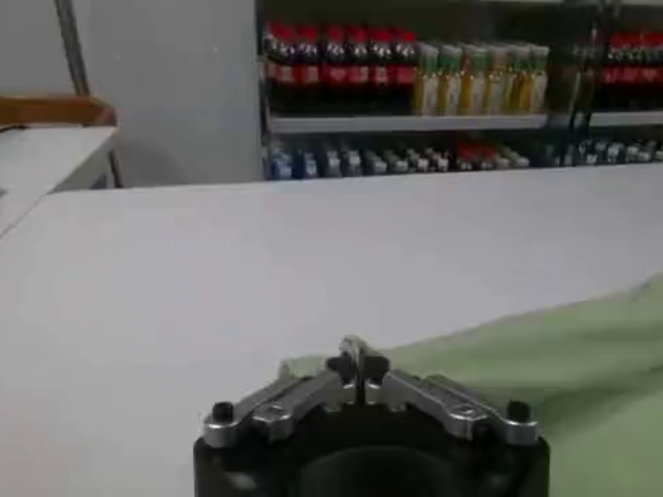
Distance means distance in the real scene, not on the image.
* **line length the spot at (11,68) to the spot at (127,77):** 1.3 ft
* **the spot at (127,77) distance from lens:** 5.5 ft
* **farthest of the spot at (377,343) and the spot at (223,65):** The spot at (223,65)
